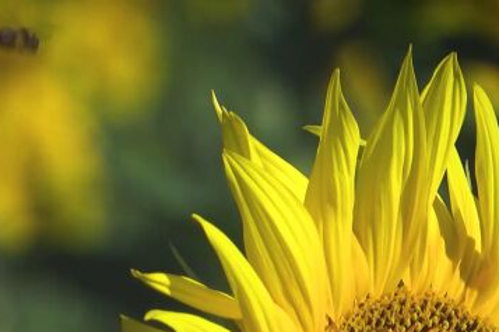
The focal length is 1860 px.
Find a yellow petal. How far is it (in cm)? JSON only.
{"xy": [336, 193], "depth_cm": 54.0}
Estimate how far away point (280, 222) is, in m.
0.53
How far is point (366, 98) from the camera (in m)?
0.60
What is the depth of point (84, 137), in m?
0.58
